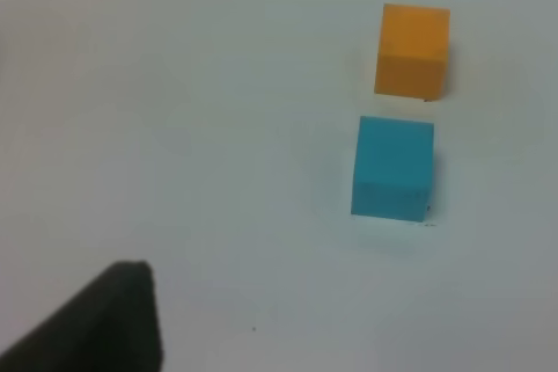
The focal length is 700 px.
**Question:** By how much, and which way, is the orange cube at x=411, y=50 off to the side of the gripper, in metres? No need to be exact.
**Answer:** right 0.05 metres

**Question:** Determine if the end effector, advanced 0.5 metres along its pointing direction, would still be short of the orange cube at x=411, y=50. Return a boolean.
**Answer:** false

